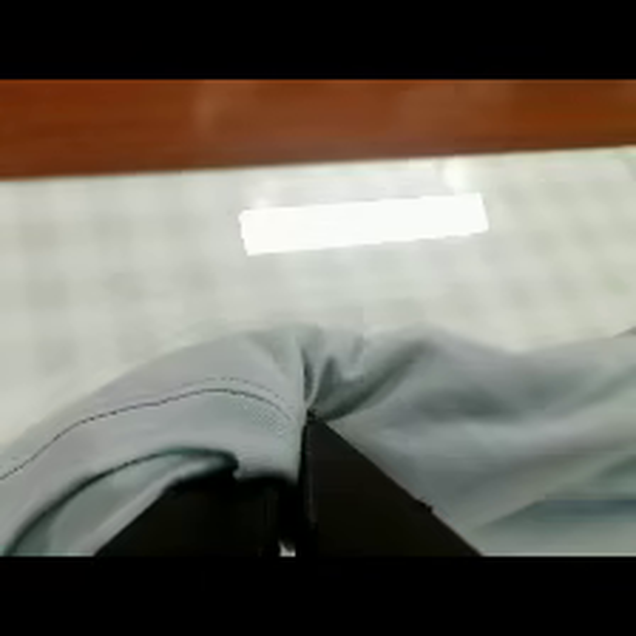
closer to viewer the spot at pixel [435, 293] vs the spot at pixel [543, 188]: The spot at pixel [435, 293].
the spot at pixel [149, 163] distance from lens: 78.9 centimetres.
depth at the spot at pixel [407, 305]: 78.0 centimetres.
nearest to cam (the spot at pixel [606, 282]|the spot at pixel [61, 185]): The spot at pixel [61, 185].
the spot at pixel [114, 296] camera distance: 69.7 centimetres.
